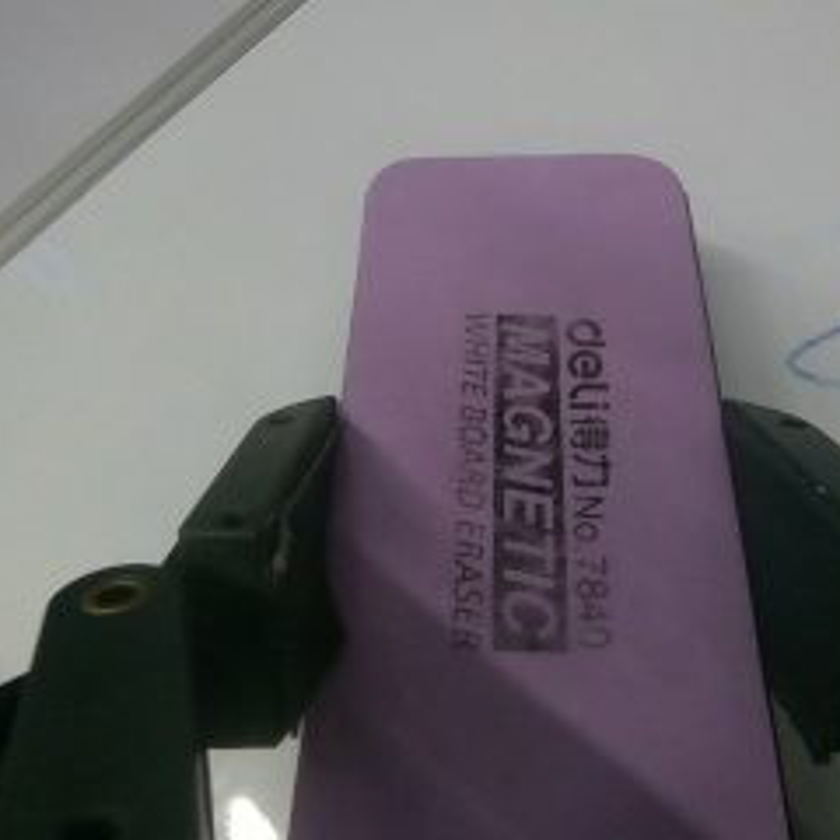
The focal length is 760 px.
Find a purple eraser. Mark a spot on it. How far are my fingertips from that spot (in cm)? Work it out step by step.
Where the fingertips would meet: pixel (510, 463), depth ≈ 11.2 cm
Purple eraser: pixel (540, 708), depth ≈ 7.3 cm
Ahead = object depth - fingertip depth = 7.3 - 11.2 = -3.9 cm
Right of the fingertips ≈ 0.0 cm
Down from the fingertips ≈ 2.1 cm
Total distance = sqrt(ahead^2 + right^2 + down^2) = sqrt((-3.9)^2 + 0.0^2 + 2.1^2) = 4.4 cm
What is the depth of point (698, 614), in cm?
7.7
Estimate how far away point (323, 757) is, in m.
0.07
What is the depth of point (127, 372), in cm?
17.4
